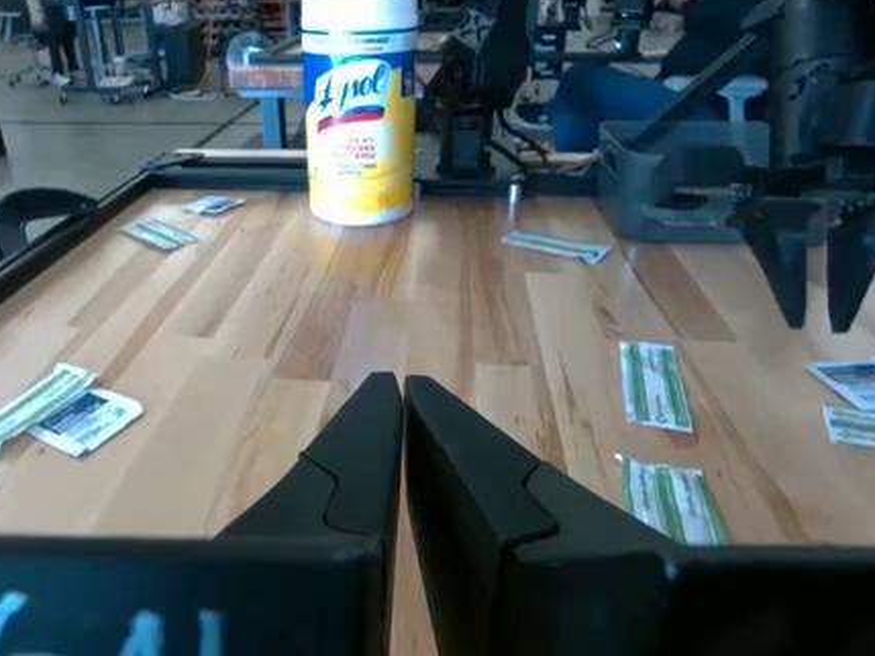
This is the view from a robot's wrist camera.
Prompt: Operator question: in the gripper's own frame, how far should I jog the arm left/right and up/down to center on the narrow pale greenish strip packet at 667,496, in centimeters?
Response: right: 14.2 centimetres; down: 14.2 centimetres

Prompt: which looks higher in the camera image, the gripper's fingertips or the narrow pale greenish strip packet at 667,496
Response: the gripper's fingertips

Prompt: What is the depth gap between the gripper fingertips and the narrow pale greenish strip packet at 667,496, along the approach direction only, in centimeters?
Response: about 16.8 centimetres

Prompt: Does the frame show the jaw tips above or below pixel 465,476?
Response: above

